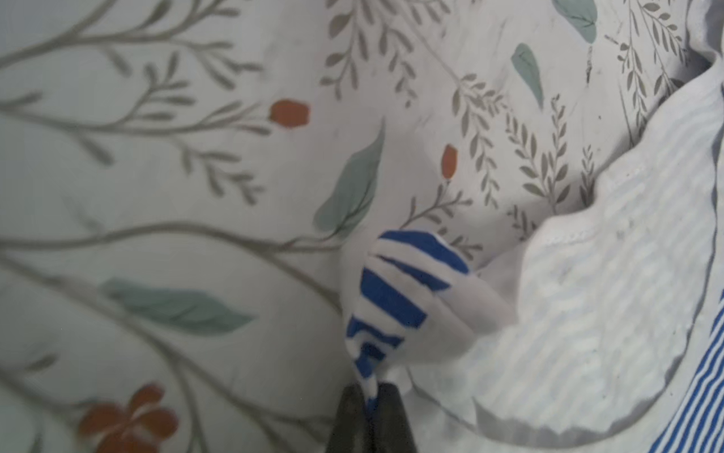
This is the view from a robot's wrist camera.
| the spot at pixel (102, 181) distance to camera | 7.3 cm |
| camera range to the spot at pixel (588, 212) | 13.8 cm |
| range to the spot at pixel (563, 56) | 13.0 cm |
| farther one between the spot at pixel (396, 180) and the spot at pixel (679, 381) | The spot at pixel (679, 381) |
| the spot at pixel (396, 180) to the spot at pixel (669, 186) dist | 15.0 cm |
